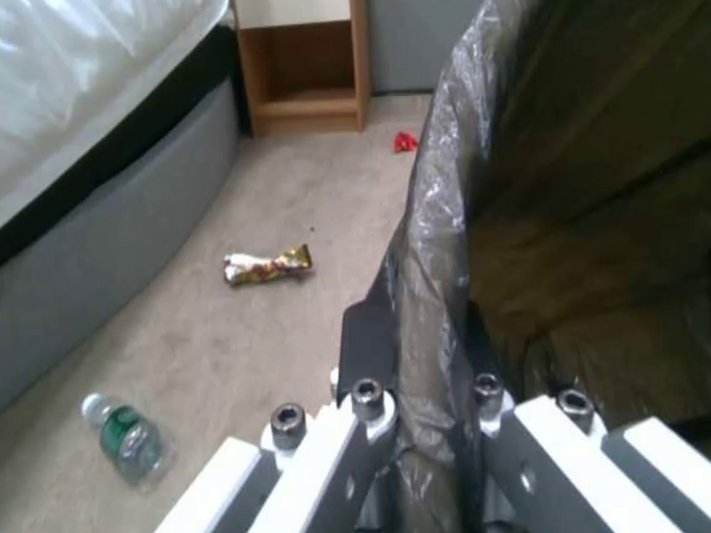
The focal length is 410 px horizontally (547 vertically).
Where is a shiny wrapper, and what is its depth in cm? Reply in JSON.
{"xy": [243, 268], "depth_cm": 88.2}
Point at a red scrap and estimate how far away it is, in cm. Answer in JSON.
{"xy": [404, 141], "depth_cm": 133.8}
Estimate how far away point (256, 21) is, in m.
1.343
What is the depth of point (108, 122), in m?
0.797
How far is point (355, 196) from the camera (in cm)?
115.2
